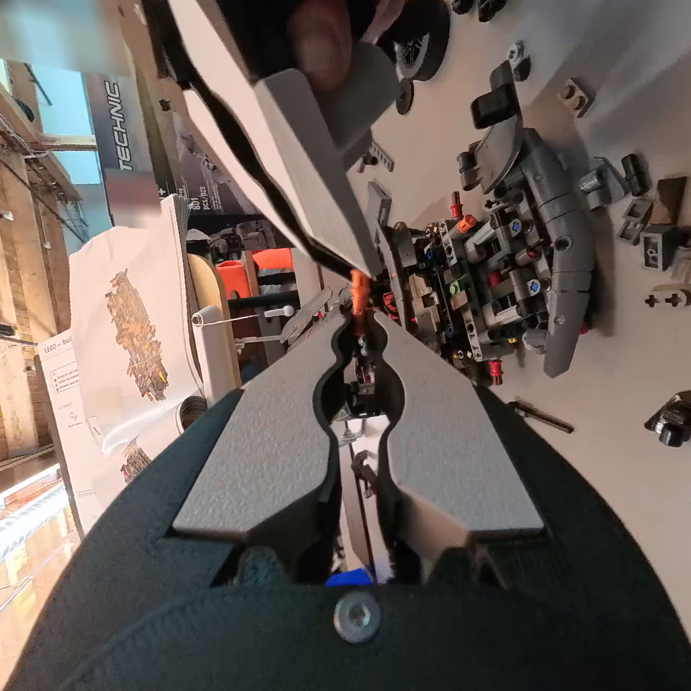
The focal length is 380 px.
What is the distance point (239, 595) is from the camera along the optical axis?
51 mm

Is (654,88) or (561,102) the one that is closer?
(654,88)

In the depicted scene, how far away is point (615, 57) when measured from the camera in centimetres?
14.9

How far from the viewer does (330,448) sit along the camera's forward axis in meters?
0.078

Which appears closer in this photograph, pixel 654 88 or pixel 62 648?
pixel 62 648

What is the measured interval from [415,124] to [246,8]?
21.4 cm

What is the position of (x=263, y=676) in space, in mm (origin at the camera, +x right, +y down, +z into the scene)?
(-9, 39, 43)

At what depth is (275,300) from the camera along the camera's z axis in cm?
145.0

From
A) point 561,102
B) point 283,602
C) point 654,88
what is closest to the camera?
point 283,602

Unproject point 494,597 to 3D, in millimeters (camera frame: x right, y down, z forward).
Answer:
(20, 34, 49)

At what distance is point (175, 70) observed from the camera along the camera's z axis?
0.146 metres

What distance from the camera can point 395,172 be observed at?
1.058 ft

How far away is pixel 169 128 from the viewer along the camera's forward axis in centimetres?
51.9

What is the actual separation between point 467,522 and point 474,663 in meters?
0.021

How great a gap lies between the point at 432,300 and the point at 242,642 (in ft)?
0.693

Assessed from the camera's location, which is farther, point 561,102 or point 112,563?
point 561,102

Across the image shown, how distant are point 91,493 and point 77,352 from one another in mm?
182

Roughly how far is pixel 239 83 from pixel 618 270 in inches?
6.33

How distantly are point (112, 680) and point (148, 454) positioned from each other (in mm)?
353

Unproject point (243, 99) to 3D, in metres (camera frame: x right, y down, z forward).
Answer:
(-0.029, -0.071, 0.113)

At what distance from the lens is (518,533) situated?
0.061m

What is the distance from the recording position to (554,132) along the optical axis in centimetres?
17.8

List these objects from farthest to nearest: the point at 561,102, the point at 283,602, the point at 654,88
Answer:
the point at 561,102 → the point at 654,88 → the point at 283,602
